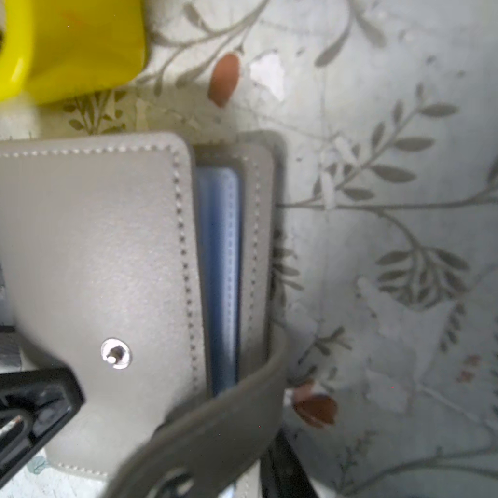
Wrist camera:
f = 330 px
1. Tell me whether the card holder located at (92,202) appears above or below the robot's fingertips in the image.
above
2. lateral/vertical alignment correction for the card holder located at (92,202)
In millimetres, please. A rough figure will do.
left: 29 / up: 64
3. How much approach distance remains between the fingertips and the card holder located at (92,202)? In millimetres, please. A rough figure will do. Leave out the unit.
13
